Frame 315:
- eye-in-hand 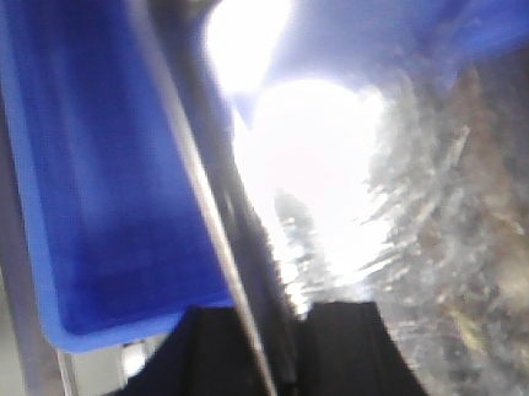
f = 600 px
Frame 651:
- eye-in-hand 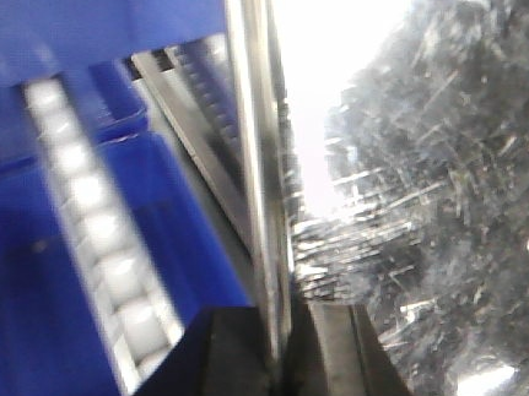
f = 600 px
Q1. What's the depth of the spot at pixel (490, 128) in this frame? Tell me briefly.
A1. The spot at pixel (490, 128) is at a depth of 18.2cm.

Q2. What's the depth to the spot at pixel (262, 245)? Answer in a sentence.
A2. Relative to the camera, the spot at pixel (262, 245) sits at a depth of 13.3cm.

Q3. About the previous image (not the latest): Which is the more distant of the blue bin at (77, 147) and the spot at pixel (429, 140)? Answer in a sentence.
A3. Of the blue bin at (77, 147) and the spot at pixel (429, 140), the one sitting further away is the blue bin at (77, 147).

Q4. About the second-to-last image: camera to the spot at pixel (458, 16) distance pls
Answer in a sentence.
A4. In camera coordinates, the spot at pixel (458, 16) has a depth of 24.4cm.

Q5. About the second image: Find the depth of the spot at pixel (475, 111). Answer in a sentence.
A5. The range from the camera to the spot at pixel (475, 111) is 17.7cm.

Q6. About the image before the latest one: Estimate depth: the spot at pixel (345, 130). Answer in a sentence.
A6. From where the picture was taken, the spot at pixel (345, 130) is about 22.9cm away.

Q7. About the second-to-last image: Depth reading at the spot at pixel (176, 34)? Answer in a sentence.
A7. Along the camera's viewing axis, the spot at pixel (176, 34) is 18.5cm out.

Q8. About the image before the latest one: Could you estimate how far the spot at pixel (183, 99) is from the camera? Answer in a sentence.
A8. The z-distance from the camera to the spot at pixel (183, 99) is 19.5cm.

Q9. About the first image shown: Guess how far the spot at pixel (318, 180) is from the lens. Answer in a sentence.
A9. The camera sees the spot at pixel (318, 180) at a depth of 22.2cm.

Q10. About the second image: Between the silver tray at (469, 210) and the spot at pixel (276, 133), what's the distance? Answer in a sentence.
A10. The estimated distance from the spot at pixel (276, 133) to the silver tray at (469, 210) is 8.1cm.

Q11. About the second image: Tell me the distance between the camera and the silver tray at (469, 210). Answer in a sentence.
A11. Measured from the camera, the silver tray at (469, 210) is 19.2cm away.

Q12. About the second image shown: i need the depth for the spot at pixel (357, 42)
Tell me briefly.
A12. The spot at pixel (357, 42) is at a depth of 14.6cm.

